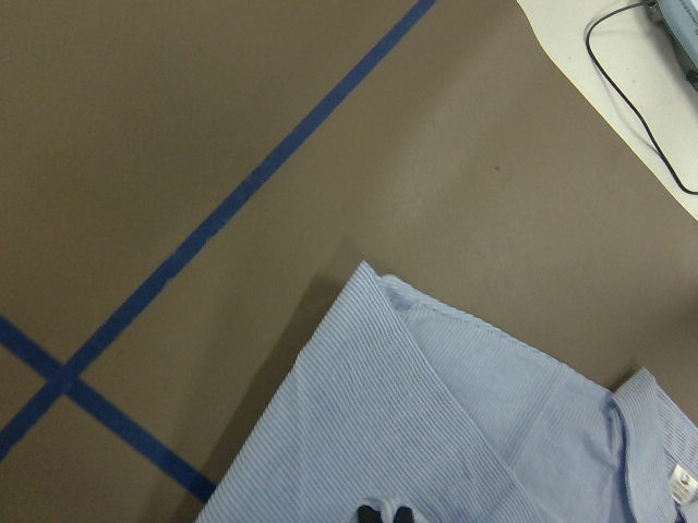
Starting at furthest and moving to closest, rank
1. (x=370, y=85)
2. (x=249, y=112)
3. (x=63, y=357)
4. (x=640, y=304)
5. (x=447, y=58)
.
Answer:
(x=640, y=304) > (x=447, y=58) > (x=370, y=85) > (x=249, y=112) > (x=63, y=357)

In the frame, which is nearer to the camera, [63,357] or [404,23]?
[63,357]

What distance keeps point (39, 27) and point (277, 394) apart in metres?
0.240

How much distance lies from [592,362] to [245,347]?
0.850ft

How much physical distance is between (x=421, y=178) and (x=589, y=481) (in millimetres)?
245

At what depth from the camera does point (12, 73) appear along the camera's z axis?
267 mm

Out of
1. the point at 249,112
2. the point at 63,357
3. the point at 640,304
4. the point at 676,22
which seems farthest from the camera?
the point at 676,22

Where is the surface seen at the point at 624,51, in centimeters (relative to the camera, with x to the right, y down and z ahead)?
(33.2, -25.8, 61.1)

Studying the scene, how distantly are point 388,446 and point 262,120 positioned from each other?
0.214 metres

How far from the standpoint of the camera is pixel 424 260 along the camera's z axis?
1.117 feet

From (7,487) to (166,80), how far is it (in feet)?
0.746

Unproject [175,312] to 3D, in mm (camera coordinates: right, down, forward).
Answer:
(-95, 26, 277)

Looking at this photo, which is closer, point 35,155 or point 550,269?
point 35,155

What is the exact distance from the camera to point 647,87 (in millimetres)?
616

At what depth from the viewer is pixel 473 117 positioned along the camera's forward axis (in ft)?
1.229

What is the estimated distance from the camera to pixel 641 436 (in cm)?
37.8

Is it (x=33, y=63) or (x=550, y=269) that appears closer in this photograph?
(x=33, y=63)

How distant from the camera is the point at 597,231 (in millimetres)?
402

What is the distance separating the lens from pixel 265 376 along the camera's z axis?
0.289 m

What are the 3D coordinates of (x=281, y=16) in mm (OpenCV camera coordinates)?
(-44, -161, 330)

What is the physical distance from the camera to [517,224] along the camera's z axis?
374 mm

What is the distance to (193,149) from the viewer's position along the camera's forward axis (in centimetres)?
29.5

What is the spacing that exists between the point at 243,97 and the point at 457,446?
0.842ft
